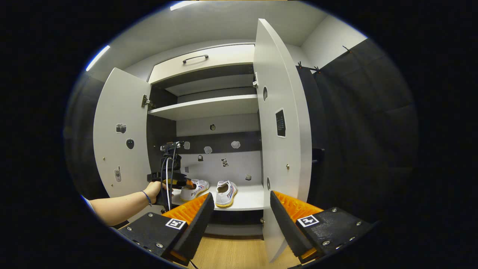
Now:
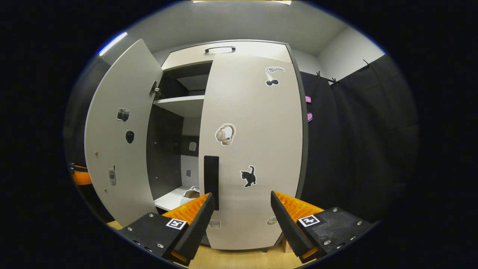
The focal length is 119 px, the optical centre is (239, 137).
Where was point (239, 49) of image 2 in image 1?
[212, 57]
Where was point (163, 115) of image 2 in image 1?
[157, 122]
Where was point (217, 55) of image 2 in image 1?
[193, 65]
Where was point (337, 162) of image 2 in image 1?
[325, 148]
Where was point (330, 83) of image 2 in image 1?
[312, 71]
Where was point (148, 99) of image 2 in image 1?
[142, 111]
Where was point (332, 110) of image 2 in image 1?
[316, 99]
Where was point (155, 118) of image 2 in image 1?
[151, 125]
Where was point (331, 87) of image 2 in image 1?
[314, 75]
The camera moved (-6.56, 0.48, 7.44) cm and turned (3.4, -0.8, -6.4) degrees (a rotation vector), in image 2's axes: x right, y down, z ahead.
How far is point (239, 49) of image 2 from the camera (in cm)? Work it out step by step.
In image 1: (212, 57)
Lens distortion: too large to triangulate
Depth ≈ 34.1 cm
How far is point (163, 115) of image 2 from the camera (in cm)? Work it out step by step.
In image 1: (157, 122)
Lens distortion: too large to triangulate
Depth ≈ 45.0 cm
